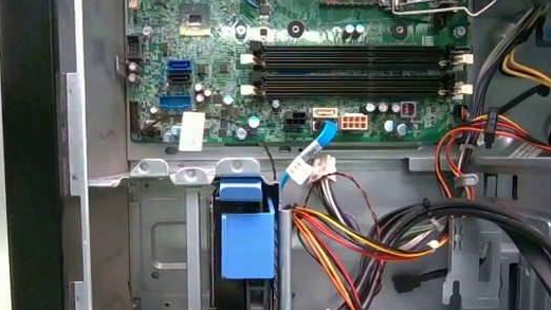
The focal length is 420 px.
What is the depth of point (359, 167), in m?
0.315
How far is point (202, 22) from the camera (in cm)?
29.5
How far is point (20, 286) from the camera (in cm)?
14.8
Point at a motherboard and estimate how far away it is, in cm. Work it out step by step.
Location: (262, 29)
Edge pixels: (127, 34), (467, 34)
Span in the image = 467 - 127 = 340 px
True span: about 24.2 cm
Distance = focal length * true span / span in the image = 420 * 24.2 / 340 = 29.9 cm
